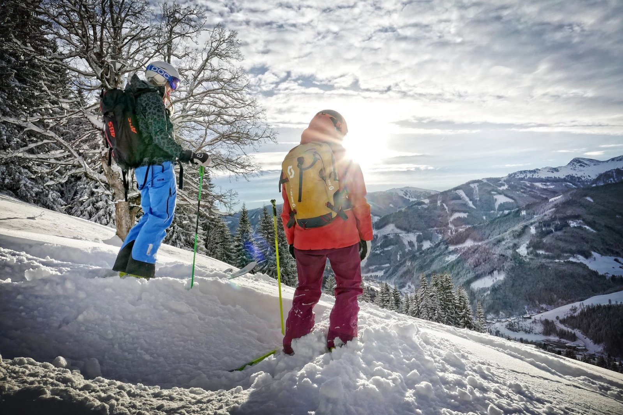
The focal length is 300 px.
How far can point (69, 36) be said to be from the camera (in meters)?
9.34

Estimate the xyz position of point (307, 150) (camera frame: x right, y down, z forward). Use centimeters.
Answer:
(-5, -63, 338)

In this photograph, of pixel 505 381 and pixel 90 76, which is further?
pixel 90 76

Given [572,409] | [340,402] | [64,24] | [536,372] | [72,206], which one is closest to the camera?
[340,402]

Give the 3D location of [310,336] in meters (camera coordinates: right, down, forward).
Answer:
(-0.01, 1.37, 3.22)

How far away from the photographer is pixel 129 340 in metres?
2.89

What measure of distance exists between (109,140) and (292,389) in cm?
376

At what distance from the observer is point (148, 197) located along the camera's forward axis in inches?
160

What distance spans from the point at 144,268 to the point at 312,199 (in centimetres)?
243

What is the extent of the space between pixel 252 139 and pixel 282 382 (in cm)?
1015

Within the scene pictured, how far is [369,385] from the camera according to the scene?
2.34m

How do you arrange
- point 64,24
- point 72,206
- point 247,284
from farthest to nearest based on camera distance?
point 72,206
point 64,24
point 247,284

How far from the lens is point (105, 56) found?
30.0ft

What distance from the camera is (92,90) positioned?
31.8 feet

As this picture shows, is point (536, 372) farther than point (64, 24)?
No

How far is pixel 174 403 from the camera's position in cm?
205

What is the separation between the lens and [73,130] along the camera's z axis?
1778 centimetres

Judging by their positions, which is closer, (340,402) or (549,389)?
(340,402)

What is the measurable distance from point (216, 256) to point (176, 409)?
31.6 m

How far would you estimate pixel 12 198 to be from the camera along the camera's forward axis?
41.5 feet

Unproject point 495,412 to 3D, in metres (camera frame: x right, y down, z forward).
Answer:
(1.37, 1.53, 2.27)

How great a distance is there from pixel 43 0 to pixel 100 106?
837cm

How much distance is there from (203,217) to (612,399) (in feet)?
42.8
